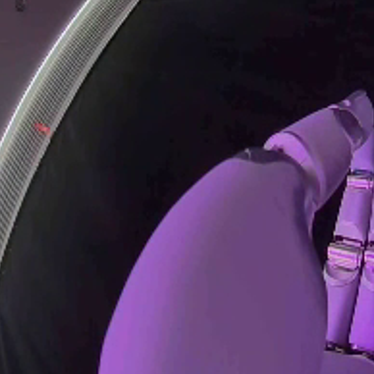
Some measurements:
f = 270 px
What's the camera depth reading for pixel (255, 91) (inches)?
Approx. 28.5 inches

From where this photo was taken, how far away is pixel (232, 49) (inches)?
Approx. 33.0 inches

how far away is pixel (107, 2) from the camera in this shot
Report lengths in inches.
Approx. 55.8 inches

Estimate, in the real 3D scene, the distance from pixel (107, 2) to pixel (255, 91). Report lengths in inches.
Approx. 45.4 inches

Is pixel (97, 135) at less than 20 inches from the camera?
No

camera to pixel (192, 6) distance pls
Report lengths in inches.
Approx. 42.2 inches

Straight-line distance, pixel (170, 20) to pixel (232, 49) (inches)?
Approx. 16.9 inches

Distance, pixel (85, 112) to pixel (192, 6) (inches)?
Approx. 23.8 inches

